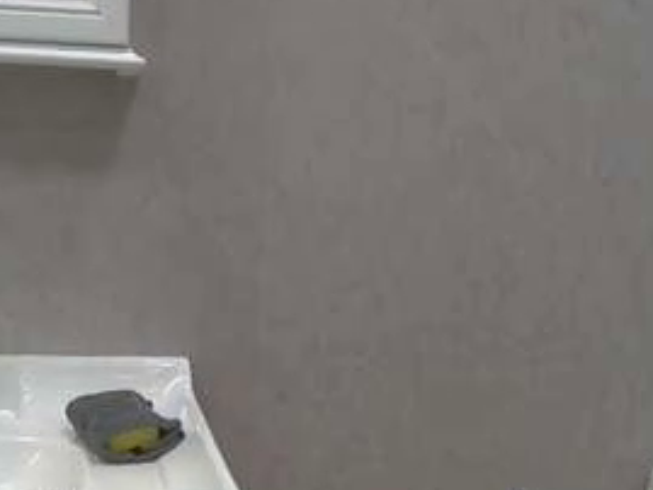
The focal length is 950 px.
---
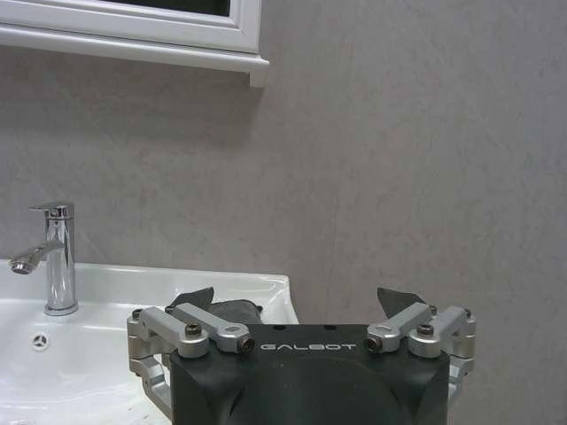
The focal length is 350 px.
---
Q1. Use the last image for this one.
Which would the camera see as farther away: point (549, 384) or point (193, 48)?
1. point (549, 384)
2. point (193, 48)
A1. 1

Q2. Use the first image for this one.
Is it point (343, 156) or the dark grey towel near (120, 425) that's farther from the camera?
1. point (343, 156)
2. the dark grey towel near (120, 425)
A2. 1

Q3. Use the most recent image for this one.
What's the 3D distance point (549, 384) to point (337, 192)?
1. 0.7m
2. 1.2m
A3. 1

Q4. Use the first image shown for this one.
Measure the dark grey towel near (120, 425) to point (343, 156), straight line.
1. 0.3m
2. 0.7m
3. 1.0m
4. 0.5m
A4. 4

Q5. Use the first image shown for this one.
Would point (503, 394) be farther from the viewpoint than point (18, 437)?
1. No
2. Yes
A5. 2

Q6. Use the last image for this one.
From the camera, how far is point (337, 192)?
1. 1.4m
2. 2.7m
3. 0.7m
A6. 3

